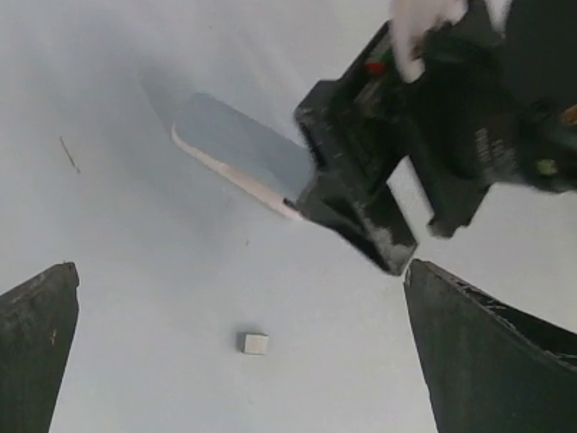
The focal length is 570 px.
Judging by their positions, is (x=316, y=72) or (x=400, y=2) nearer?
(x=400, y=2)

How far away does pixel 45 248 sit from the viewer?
1.084 feet

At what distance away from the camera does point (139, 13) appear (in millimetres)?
362

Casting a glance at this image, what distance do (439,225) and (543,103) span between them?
124 mm

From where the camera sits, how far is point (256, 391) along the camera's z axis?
36.2 centimetres

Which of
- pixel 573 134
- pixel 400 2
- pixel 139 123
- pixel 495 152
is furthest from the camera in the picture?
pixel 139 123

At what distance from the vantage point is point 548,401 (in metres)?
0.085

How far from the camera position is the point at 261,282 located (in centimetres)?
37.0

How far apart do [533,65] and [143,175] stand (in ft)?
0.856

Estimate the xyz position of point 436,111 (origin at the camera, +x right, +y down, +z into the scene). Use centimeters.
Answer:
(5.8, -4.2, 22.8)

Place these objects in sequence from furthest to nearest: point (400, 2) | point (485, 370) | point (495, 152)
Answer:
point (495, 152) → point (400, 2) → point (485, 370)

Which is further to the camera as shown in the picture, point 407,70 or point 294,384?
point 294,384

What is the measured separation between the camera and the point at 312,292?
0.380 metres

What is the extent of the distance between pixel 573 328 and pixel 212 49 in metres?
0.324

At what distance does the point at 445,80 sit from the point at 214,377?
230 millimetres

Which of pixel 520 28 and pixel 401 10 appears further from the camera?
pixel 401 10

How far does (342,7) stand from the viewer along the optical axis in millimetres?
408

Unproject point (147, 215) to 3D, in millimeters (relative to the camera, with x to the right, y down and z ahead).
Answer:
(-89, -1, 352)

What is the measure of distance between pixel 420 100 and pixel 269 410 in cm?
23.0

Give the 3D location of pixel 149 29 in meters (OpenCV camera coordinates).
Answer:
(-0.092, -0.124, 0.364)

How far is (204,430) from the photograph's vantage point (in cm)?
35.0

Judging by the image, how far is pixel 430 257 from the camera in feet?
1.342

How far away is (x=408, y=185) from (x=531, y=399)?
0.319 meters
